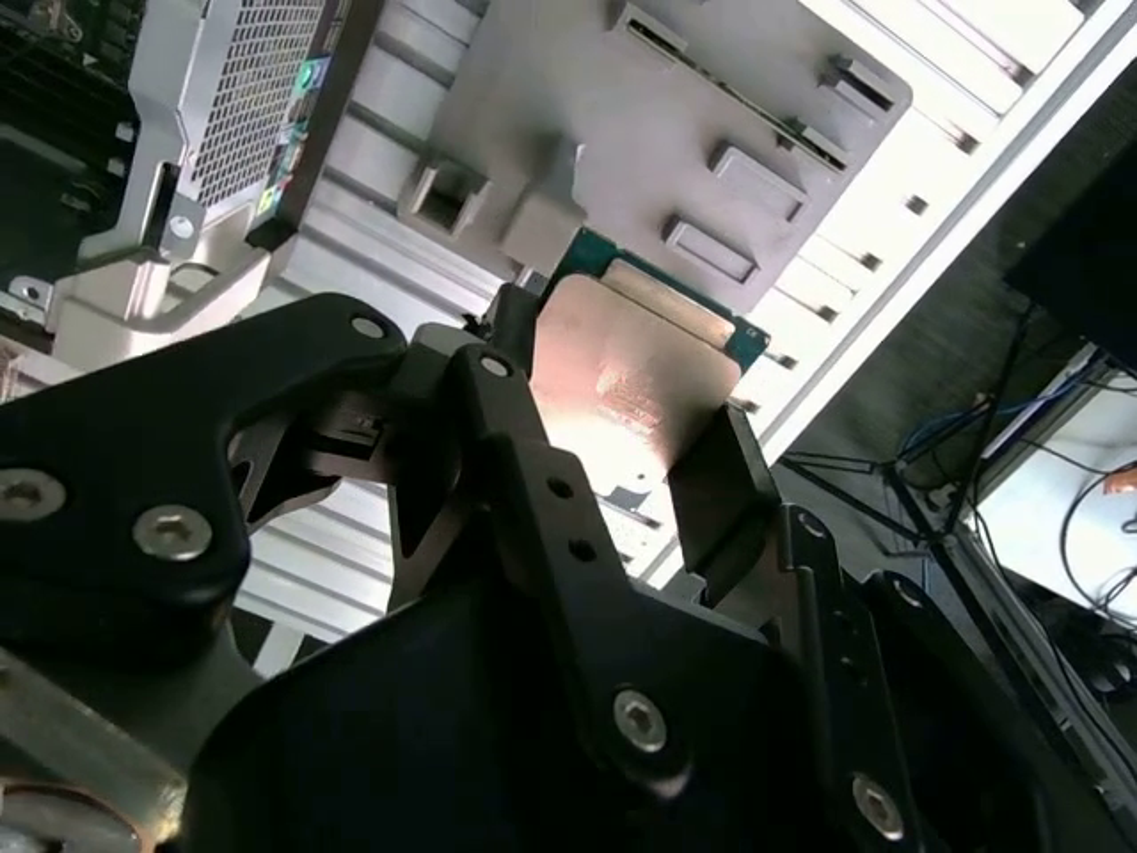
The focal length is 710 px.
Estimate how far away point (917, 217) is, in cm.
41.3
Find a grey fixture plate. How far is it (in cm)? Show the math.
Position in the image: (546, 75)
Edges: (443, 106), (859, 170)
Size in pixels = √((859 − 443)² + (170 − 106)²) = 421 px
True size ≈ 22.8 cm
Depth = focal length × true size / size in pixels = 710 × 22.8 / 421 = 38.5 cm
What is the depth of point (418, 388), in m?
0.106
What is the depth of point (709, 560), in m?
0.132
